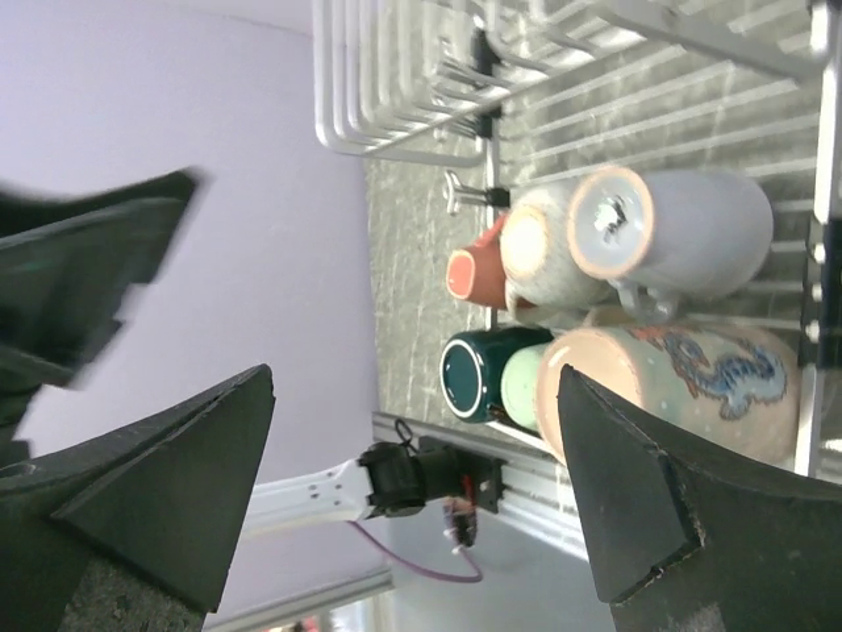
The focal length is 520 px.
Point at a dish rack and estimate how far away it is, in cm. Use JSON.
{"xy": [562, 95], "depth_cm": 51.7}
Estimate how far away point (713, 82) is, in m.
0.38
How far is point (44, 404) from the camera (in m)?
0.73
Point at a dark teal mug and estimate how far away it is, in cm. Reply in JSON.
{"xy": [475, 356], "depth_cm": 43.9}
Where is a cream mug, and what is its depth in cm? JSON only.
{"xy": [671, 236], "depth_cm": 28.7}
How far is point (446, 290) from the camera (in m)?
0.73
